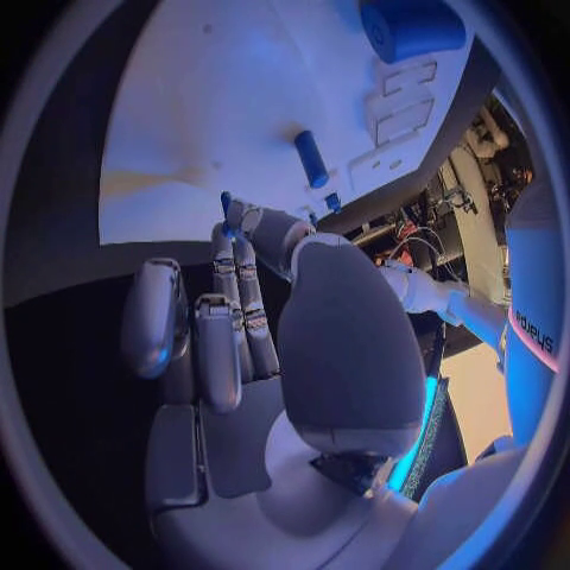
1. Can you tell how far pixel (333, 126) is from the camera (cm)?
Somewhere near 11.7 centimeters.
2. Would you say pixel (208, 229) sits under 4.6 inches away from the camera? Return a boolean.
false
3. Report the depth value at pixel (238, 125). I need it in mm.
About 88 millimeters.
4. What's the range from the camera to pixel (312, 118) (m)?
0.104 meters.
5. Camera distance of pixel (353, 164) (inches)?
The camera is 7.3 inches from pixel (353, 164).
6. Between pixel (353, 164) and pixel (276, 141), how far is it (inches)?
Close to 5.1 inches.
